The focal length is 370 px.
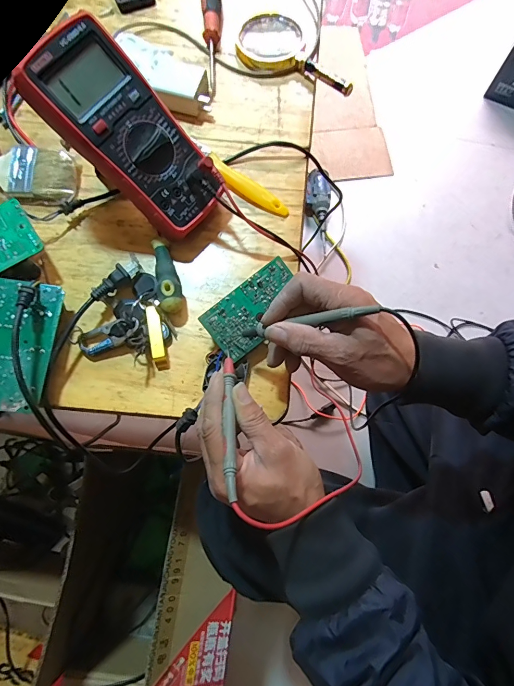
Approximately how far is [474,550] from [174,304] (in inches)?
16.37

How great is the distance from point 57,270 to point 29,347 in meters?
0.097

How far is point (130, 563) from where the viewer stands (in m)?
0.683

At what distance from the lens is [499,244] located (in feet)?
3.357

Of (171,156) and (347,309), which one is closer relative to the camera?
(347,309)

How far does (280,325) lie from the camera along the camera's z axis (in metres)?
0.307

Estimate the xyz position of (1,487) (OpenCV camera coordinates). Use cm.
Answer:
(-55.3, 31.6, 82.3)

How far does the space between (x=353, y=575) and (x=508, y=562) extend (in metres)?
0.188

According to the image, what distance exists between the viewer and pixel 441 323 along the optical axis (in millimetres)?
957

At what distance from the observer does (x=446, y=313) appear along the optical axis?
96.7 cm

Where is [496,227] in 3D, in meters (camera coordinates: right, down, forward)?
(0.684, -0.328, 1.044)

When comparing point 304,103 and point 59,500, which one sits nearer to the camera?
point 304,103

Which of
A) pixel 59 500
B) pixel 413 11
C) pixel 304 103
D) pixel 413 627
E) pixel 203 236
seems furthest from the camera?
pixel 413 11

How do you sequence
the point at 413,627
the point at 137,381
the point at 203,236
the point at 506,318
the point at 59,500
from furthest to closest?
the point at 506,318 → the point at 59,500 → the point at 203,236 → the point at 137,381 → the point at 413,627

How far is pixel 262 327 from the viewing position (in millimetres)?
329

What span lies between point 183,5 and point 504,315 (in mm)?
949

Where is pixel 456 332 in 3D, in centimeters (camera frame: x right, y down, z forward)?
(51.8, -2.5, 93.8)

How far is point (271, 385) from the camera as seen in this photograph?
37.2 cm

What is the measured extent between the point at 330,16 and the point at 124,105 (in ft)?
4.255

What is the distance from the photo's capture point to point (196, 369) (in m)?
0.378

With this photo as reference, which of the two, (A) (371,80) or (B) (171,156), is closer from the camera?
(B) (171,156)

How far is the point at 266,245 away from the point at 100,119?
18.8 cm

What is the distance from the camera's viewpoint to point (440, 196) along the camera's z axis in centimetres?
107.9
